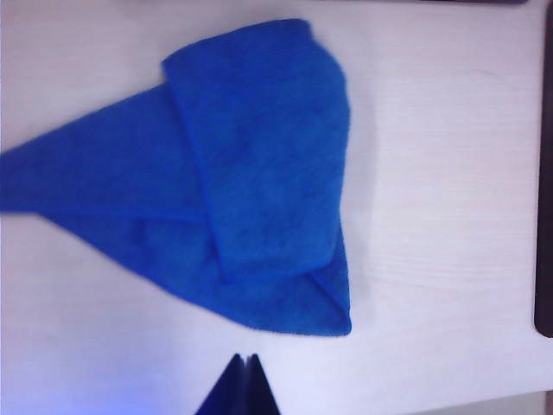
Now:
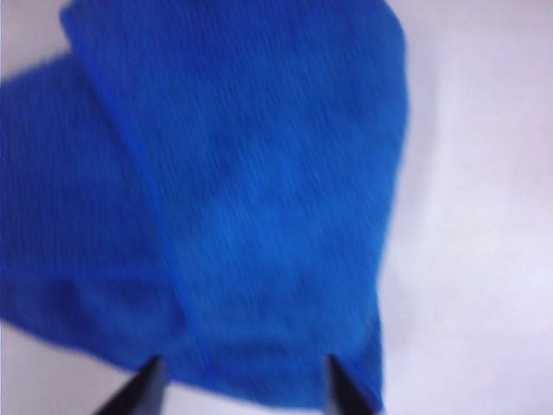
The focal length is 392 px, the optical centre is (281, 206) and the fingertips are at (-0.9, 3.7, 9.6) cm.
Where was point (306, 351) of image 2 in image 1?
[290, 265]
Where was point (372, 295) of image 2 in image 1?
[334, 227]
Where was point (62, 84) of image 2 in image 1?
[156, 100]
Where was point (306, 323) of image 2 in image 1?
[289, 245]
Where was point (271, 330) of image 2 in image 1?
[268, 251]
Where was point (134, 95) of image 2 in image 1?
[196, 107]
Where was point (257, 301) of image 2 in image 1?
[259, 231]
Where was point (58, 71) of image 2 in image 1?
[155, 93]
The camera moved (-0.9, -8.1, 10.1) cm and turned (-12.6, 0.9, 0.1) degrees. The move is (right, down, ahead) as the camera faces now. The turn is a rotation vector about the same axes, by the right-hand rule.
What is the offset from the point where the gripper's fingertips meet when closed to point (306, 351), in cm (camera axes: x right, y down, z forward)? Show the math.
In image 1: (290, 265)
Lens distortion: small
Without the rotation = (290, 265) rotated by (12.6, -0.9, -0.1) degrees = (284, 178)
Parallax in y = 178 − 351 = -173 px
Pixels from centre = 178 − 206 = -28 px
Depth = (focal length × move down − pixels from centre × move ahead) ÷ parallax = (392 × (-8.1) − (-28) × 10.1) ÷ (-173) = (-3175.2 − (-282.8)) ÷ (-173) = -2892.4 ÷ (-173) = 16.7 cm
Right of the camera = (x − centre x) × depth ÷ focal length = (306 − 281) × 16.7 ÷ 392 = 1.1 cm
Down from the camera = (y − centre y) × depth ÷ focal length = (351 − 206) × 16.7 ÷ 392 = 6.2 cm
From the fingertips = (right, down, depth) − fingertips = (1.1, 6.2, 16.7) − (-0.9, 3.7, 9.6) = (2.0, 2.5, 7.1) cm
Between the fingers? no
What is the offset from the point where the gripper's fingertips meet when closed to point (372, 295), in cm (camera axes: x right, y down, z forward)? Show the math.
In image 1: (334, 227)
Lens distortion: small
Without the rotation = (334, 227) rotated by (12.6, -0.9, -0.1) degrees = (328, 140)
Parallax in y = 140 − 295 = -155 px
Pixels from centre = 140 − 206 = -66 px
Depth = (focal length × move down − pixels from centre × move ahead) ÷ parallax = (392 × (-8.1) − (-66) × 10.1) ÷ (-155) = (-3175.2 − (-666.6)) ÷ (-155) = -2508.6 ÷ (-155) = 16.2 cm
Right of the camera = (x − centre x) × depth ÷ focal length = (372 − 281) × 16.2 ÷ 392 = 3.8 cm
Down from the camera = (y − centre y) × depth ÷ focal length = (295 − 206) × 16.2 ÷ 392 = 3.7 cm
From the fingertips = (right, down, depth) − fingertips = (3.8, 3.7, 16.2) − (-0.9, 3.7, 9.6) = (4.7, 0.0, 6.6) cm
Between the fingers? no
